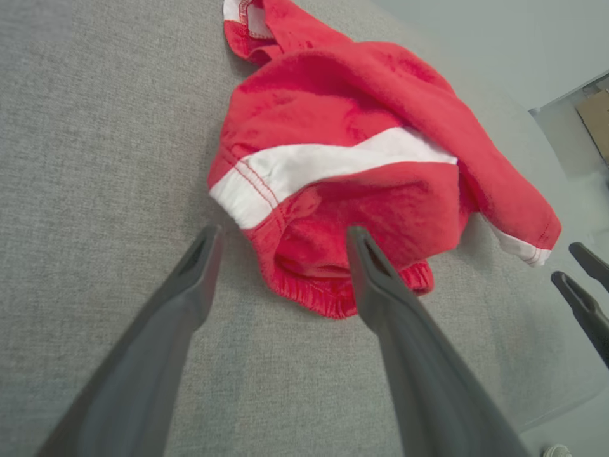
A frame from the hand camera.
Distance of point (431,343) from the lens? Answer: Around 7.0 centimeters
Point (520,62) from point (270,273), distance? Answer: Around 107.9 centimeters
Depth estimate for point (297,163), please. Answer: Around 11.9 centimeters
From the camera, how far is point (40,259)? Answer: Around 10.7 centimeters
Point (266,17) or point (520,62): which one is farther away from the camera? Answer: Point (520,62)
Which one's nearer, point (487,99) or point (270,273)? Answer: Point (270,273)
